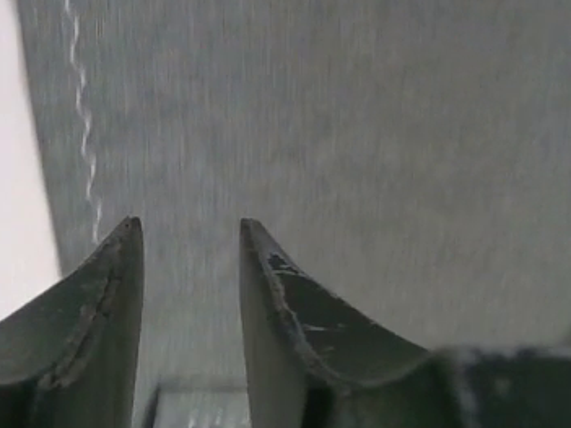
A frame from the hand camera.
(1) Depth estimate for the surface at <184, 18>, please. Report lengths in centimetres.
Solution: The depth is 28.3 centimeters.
(2) Depth estimate for the surface at <453, 295>, please. Report lengths in centimetres.
Solution: The depth is 42.7 centimeters.
(3) Depth estimate for the surface at <420, 69>, please. Report lengths in centimetres.
Solution: The depth is 36.0 centimeters.
(4) Depth estimate for the surface at <57, 277>, please. Report lengths in centimetres.
Solution: The depth is 29.0 centimeters.
(5) Depth estimate for the surface at <134, 77>, please. Report lengths in centimetres.
Solution: The depth is 27.9 centimeters.
(6) Depth estimate for the surface at <220, 383>, please. Report lengths in centimetres.
Solution: The depth is 35.6 centimeters.
